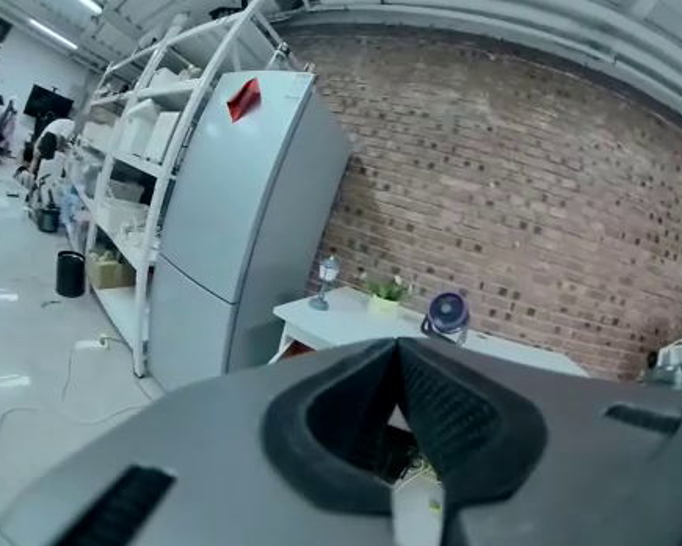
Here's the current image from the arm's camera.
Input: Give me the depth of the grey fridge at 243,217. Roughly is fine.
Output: 0.77 metres
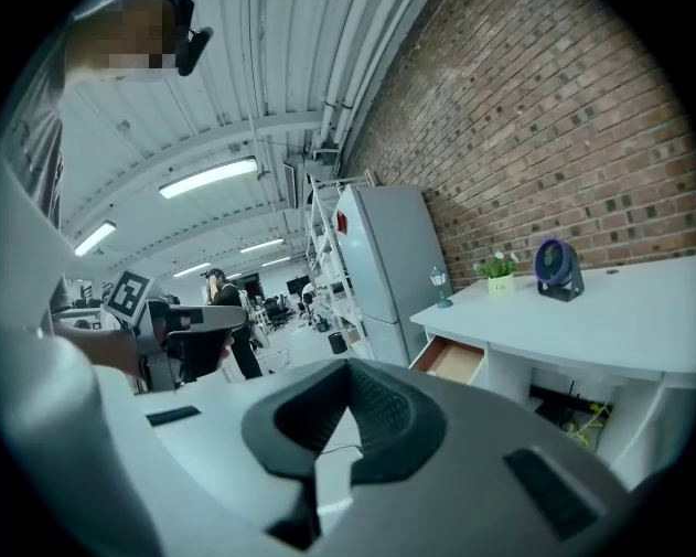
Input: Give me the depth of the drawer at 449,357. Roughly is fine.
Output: 0.66 metres
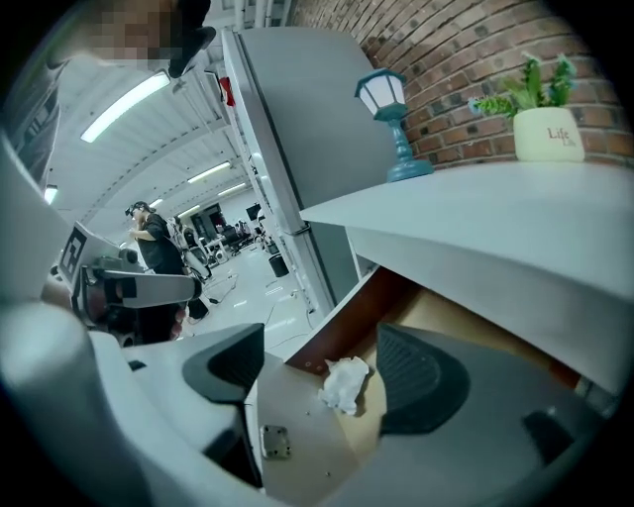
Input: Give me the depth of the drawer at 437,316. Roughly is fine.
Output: 0.20 metres
